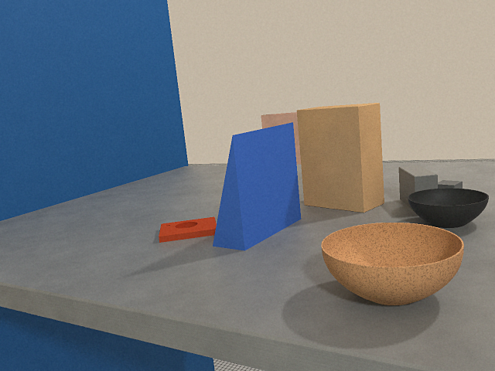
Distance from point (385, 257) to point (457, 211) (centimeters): 13.5
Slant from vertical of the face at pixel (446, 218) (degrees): 37
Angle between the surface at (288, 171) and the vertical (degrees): 0
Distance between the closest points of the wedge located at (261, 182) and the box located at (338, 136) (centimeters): 5.9
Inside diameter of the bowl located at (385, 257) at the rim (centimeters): 10.4
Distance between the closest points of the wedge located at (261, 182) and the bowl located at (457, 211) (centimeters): 13.6
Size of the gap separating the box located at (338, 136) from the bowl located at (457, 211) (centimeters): 6.6
